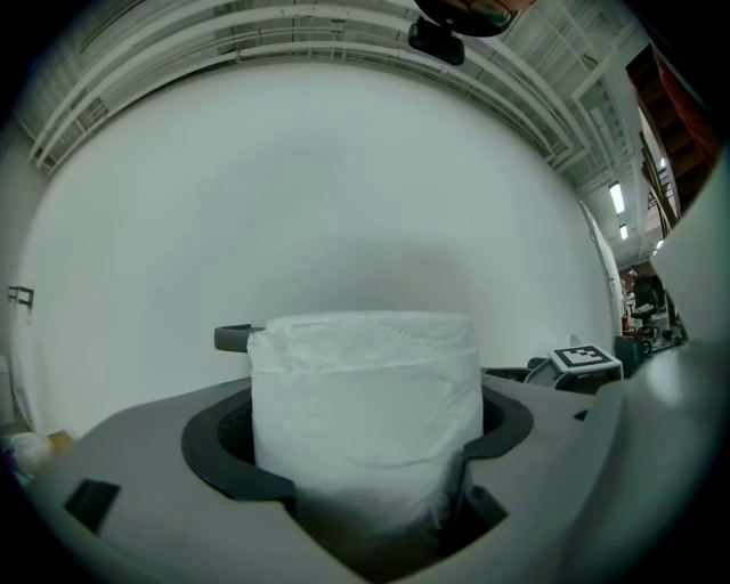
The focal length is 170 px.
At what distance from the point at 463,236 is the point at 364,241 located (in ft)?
0.802

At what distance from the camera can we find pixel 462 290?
0.343 metres

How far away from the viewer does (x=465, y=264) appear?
0.358 meters

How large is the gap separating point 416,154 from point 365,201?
279 mm

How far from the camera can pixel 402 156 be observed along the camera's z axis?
414mm

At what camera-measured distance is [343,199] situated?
34.1 cm

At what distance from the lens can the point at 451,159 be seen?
45.3 cm

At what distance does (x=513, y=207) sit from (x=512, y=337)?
0.446 metres

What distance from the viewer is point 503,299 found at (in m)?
0.362

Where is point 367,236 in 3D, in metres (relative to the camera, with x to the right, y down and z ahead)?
(0.003, -0.106, 0.334)

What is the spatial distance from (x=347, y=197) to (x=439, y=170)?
1.019ft

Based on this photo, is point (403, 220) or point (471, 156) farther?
point (471, 156)

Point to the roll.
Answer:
(362,415)

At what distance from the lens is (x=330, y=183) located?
34.5 centimetres

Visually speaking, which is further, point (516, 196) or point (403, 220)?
point (516, 196)

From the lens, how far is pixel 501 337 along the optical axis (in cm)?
34.1

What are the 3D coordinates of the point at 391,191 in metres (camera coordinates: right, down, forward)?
(0.059, -0.230, 0.367)
